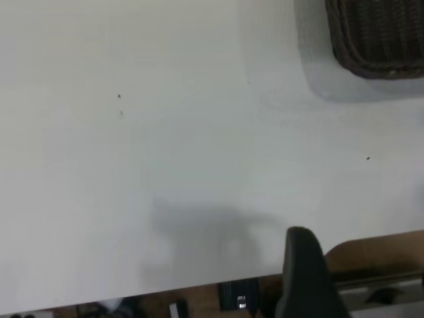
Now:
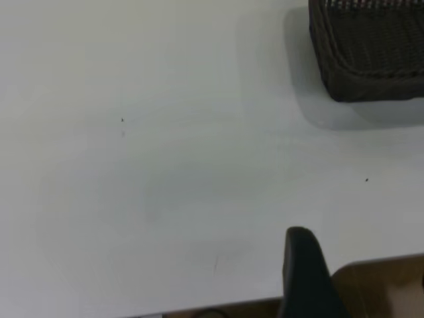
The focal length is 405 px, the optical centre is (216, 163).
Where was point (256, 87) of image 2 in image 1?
[259, 51]
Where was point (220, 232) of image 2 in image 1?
[223, 214]
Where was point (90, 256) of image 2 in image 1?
[102, 239]
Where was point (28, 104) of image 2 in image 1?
[17, 77]
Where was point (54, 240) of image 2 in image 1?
[67, 225]
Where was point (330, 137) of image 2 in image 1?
[335, 111]
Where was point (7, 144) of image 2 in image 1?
[3, 124]
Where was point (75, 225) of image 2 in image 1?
[85, 210]
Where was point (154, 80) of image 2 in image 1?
[148, 44]
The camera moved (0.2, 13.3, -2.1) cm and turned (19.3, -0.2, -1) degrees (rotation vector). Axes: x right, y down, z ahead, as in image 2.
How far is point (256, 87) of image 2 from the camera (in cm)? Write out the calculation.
In image 1: (259, 51)
Lens distortion: small
With the camera's turn undone = (259, 51) rotated by (-19.3, 0.2, 1) degrees = (260, 191)
Disparity in y = 191 - 87 = 104 px
Pixels from centre = 191 - 163 = 28 px
Depth = (focal length * move down - pixels from centre * move ahead) / disparity = (405 * 13.3 - 28 * (-2.1)) / 104 = (5386.5 - (-58.8)) / 104 = 5445.3 / 104 = 52.4 cm
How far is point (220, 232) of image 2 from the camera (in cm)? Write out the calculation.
In image 1: (223, 214)
Lens distortion: small
With the camera's turn undone = (223, 214) rotated by (-19.3, 0.2, 1) degrees = (223, 365)
Disparity in y = 365 - 232 = 133 px
Pixels from centre = 365 - 163 = 202 px
Depth = (focal length * move down - pixels from centre * move ahead) / disparity = (405 * 13.3 - 202 * (-2.1)) / 133 = (5386.5 - (-424.2)) / 133 = 5810.7 / 133 = 43.7 cm
